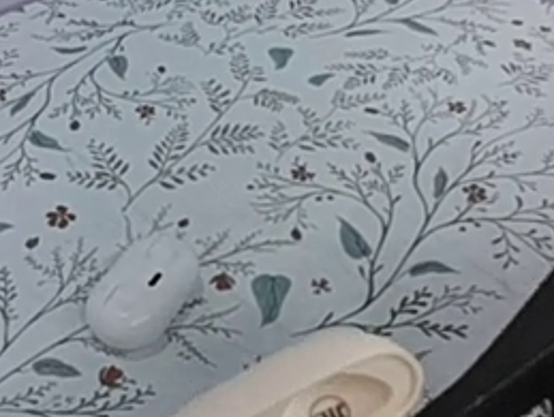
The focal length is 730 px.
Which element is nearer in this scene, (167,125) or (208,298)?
(208,298)

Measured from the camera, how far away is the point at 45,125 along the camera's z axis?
45.0 centimetres

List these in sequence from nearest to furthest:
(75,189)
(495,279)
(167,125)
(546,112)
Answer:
(495,279)
(75,189)
(167,125)
(546,112)

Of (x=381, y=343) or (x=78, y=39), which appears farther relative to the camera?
(x=78, y=39)

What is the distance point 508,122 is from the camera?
490 millimetres

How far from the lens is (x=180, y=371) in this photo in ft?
1.069

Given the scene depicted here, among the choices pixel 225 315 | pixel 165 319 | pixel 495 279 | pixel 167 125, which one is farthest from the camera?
pixel 167 125

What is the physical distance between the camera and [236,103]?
48.0 centimetres

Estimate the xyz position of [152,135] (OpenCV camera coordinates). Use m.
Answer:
(-0.077, -0.045, 0.449)

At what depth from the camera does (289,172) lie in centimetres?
43.3

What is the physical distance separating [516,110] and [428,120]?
0.073 meters

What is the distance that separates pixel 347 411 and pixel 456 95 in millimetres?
430

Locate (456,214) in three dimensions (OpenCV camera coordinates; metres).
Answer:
(0.104, 0.004, 0.416)

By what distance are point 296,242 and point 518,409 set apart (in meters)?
0.268

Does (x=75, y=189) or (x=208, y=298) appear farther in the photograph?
(x=75, y=189)

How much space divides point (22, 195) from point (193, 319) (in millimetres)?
132

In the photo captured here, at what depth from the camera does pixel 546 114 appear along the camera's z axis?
502mm

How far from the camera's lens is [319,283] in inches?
14.62

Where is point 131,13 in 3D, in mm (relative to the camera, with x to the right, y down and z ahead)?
(-117, -156, 564)

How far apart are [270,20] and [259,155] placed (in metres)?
0.172

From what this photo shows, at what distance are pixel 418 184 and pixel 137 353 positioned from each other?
7.80 inches

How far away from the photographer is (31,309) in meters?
0.344

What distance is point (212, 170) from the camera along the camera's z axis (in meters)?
0.430
